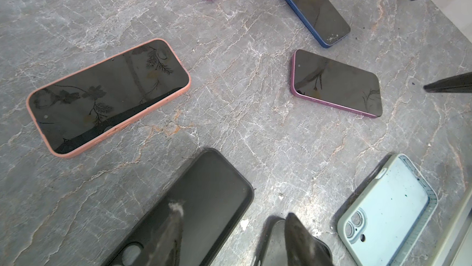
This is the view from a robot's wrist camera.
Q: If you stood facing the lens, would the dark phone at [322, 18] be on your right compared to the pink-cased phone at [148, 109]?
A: No
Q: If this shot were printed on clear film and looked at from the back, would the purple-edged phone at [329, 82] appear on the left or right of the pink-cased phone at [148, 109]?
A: Left
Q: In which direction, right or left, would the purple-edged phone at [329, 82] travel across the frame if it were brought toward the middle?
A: Left
